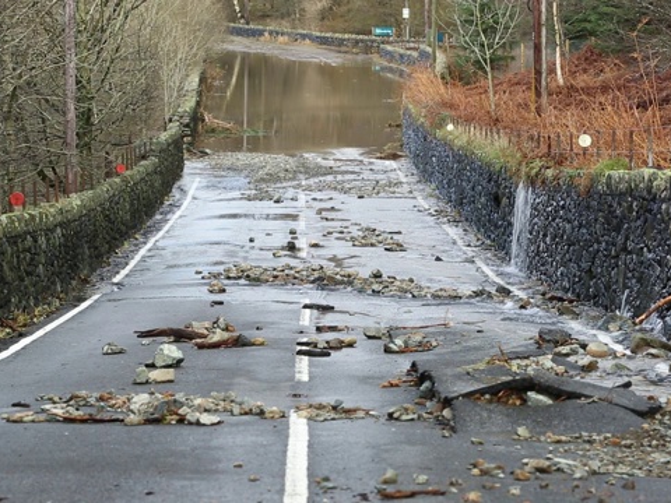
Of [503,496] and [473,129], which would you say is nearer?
[503,496]

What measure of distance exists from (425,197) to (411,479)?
36.4m

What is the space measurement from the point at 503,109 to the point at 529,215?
17.5 metres

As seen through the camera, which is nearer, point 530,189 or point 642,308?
point 642,308

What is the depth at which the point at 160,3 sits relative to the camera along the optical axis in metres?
57.2

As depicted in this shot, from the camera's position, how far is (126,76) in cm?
4434

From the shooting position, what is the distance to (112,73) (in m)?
42.0

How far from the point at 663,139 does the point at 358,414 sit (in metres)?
13.3

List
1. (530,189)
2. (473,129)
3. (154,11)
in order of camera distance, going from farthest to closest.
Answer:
(154,11) > (473,129) > (530,189)

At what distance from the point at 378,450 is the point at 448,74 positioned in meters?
61.5

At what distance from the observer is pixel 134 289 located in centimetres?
2594

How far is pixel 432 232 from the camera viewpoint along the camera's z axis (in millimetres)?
36940

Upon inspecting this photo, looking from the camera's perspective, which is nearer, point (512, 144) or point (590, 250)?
point (590, 250)

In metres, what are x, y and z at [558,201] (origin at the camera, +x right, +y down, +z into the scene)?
(4.11, -0.92, 26.09)

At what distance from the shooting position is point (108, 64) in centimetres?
3852

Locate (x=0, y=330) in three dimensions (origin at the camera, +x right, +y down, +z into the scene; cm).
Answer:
(-464, 109, 1984)

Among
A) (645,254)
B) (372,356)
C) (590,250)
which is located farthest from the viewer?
(590,250)

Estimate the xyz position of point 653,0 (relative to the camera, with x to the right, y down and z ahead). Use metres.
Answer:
(9.13, -7.20, 40.52)

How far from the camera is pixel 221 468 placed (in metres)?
10.2

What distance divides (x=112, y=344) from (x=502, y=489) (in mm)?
8501

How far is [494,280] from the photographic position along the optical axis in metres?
28.0

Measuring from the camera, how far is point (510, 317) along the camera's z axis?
2106 cm

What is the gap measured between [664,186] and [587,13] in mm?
42578
